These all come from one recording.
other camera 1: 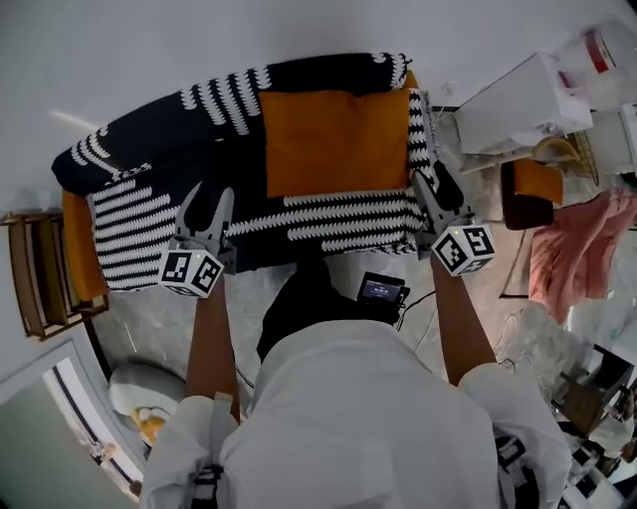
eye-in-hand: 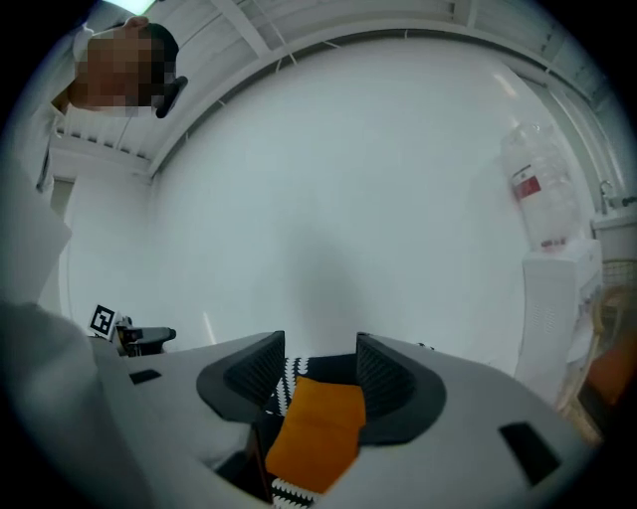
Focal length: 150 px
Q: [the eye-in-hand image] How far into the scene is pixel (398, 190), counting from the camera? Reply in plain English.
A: I'd estimate 57.2 centimeters.
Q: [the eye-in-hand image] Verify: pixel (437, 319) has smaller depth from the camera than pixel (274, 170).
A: Yes.
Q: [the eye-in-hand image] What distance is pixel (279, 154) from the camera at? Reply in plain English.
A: Somewhere near 76.1 centimeters.
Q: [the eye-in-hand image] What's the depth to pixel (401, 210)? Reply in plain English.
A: Its depth is about 56.8 centimeters.
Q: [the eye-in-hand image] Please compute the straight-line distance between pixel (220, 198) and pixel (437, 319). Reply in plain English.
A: About 141.0 centimeters.
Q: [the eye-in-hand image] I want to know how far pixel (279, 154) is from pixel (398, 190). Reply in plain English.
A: I get 67.9 centimeters.
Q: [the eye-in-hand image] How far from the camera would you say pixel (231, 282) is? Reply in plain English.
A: It's roughly 85.4 centimeters from the lens.
